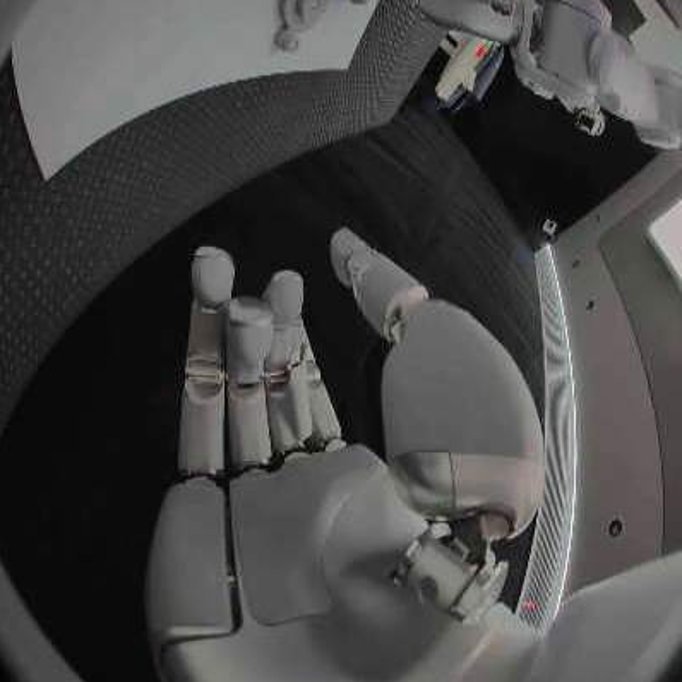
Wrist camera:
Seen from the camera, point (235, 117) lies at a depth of 7.6 inches.
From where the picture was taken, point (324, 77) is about 9.8 inches away.
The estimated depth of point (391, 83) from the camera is 15.7 inches.
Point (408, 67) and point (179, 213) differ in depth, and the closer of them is point (179, 213).
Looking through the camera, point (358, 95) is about 14.0 inches away.
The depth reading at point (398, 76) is 15.5 inches.
